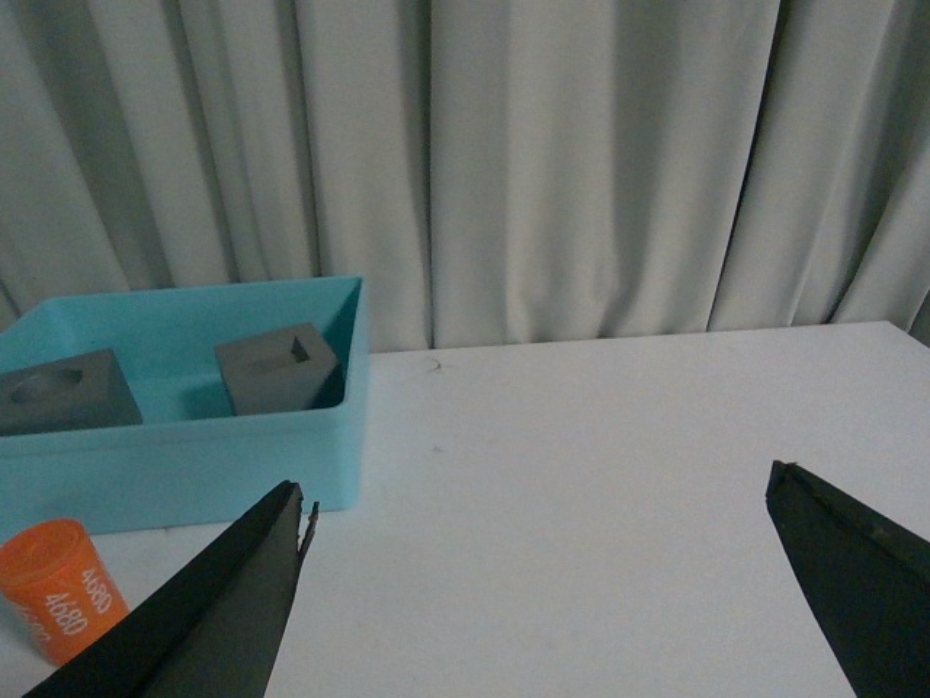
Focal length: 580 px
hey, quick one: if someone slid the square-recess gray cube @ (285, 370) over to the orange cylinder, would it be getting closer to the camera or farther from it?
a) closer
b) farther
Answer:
a) closer
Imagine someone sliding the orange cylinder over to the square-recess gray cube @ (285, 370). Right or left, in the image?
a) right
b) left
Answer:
a) right
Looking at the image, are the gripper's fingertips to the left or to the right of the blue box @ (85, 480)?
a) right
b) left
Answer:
a) right
